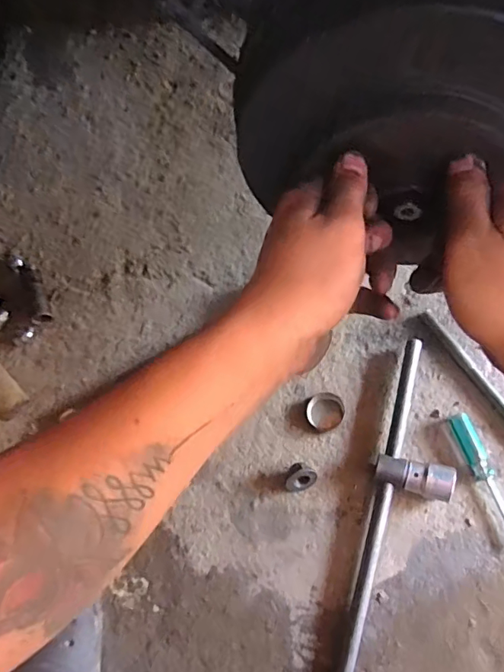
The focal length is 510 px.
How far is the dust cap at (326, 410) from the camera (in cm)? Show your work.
Opposite edges: (324, 392), (324, 433)
True size ~ 5.5 cm
Size in pixels = 433 - 392 = 41 px
Depth = focal length * true size / size in pixels = 510 * 5.5 / 41 = 68.4 cm
